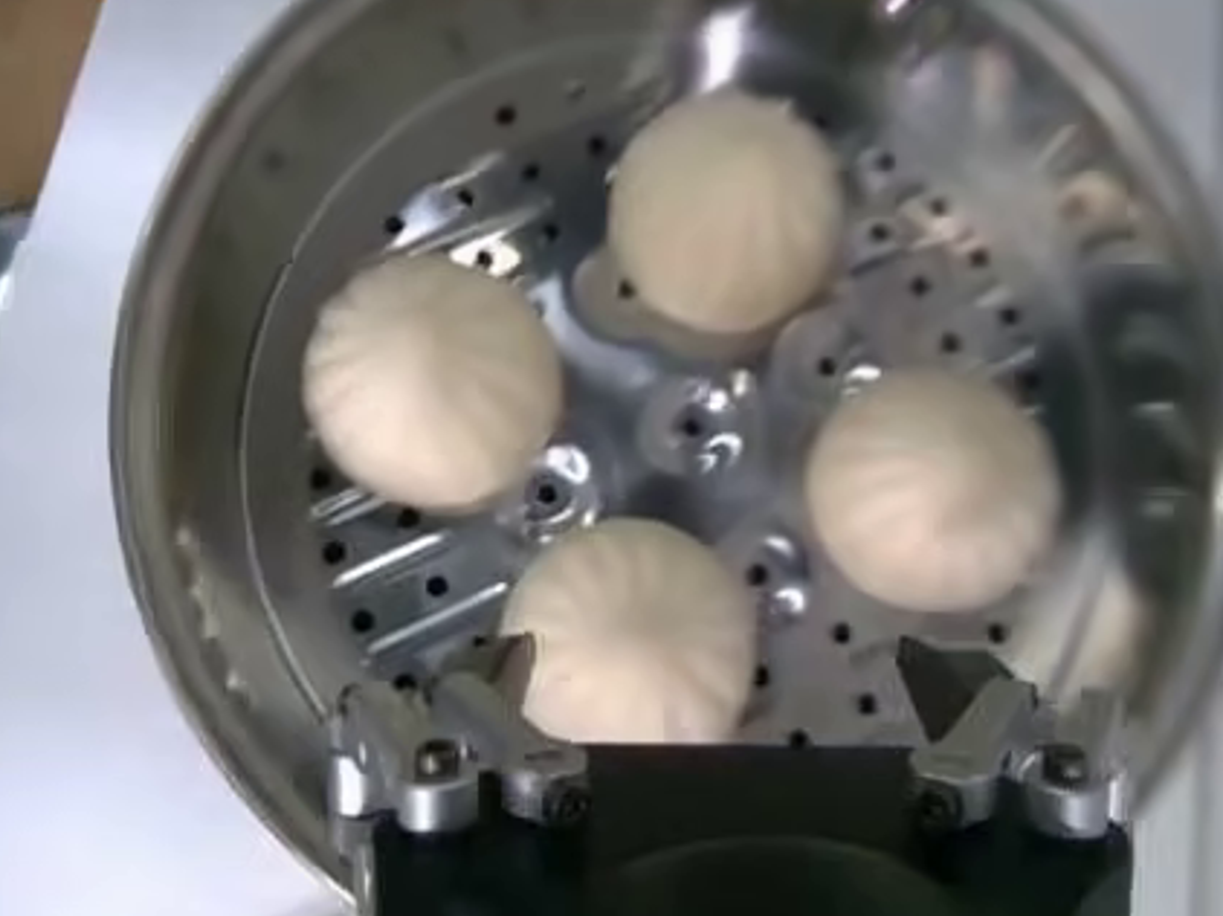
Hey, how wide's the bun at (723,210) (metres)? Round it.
0.07 m

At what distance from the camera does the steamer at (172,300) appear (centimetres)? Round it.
24 cm

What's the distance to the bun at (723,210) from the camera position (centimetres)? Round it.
28 cm

